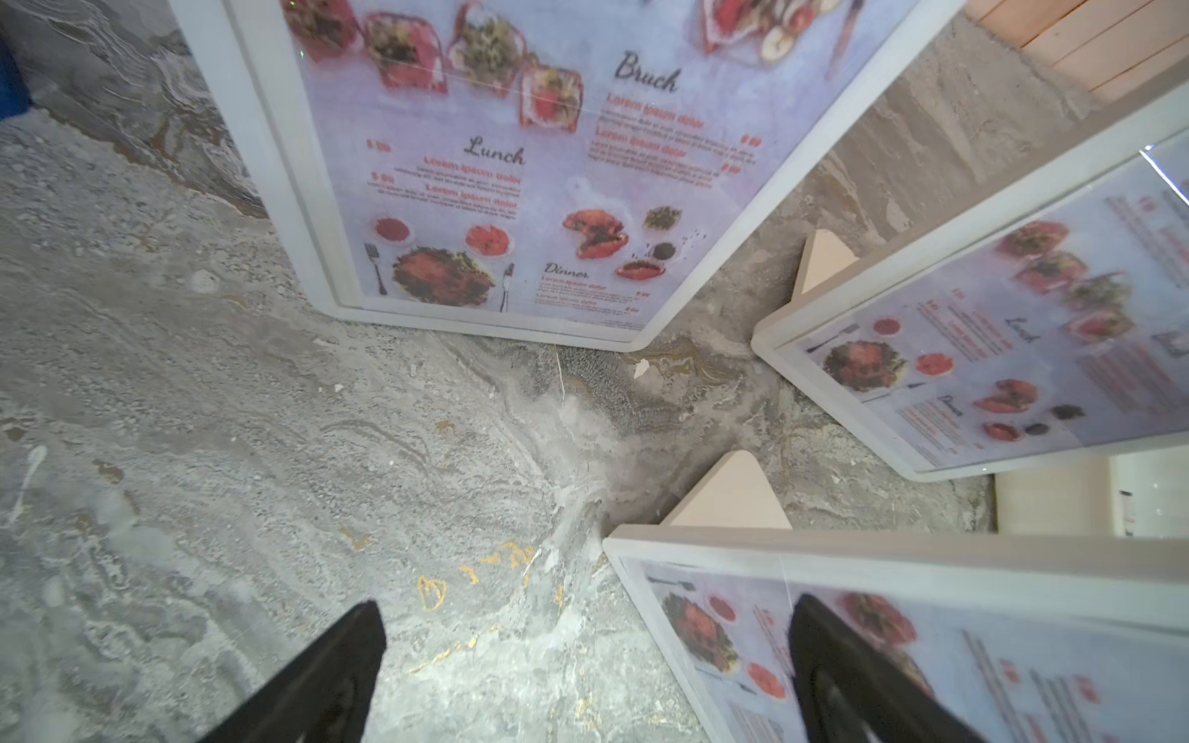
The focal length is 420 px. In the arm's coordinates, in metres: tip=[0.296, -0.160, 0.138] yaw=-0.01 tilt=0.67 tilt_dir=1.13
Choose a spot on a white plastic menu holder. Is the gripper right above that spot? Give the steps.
White plastic menu holder: at (518, 166)
Where the gripper would land: (508, 519)
Gap right in the picture: about -0.013 m, after correcting for the viewing angle (in raw pixels, the point is right of the landing spot)
Gap up in the picture: about 0.114 m
Picture right, in the arm's axes = (cos(yaw), sin(yaw)) = (cos(-0.01), sin(-0.01)) = (1.000, -0.010)
Picture up, in the arm's axes = (-sin(yaw), cos(yaw)) = (0.010, 1.000)
Move = gap right * picture right + gap up * picture up = -0.013 * (1.000, -0.010) + 0.114 * (0.010, 1.000) = (-0.012, 0.114) m
Target = tip + move = (0.296, -0.160) + (-0.012, 0.114) = (0.284, -0.046) m
Distance to move = sqrt((-0.012)^2 + 0.114^2) = 0.115 m
Lined up (within 0.02 m)? 0.115 >= 0.02, so no
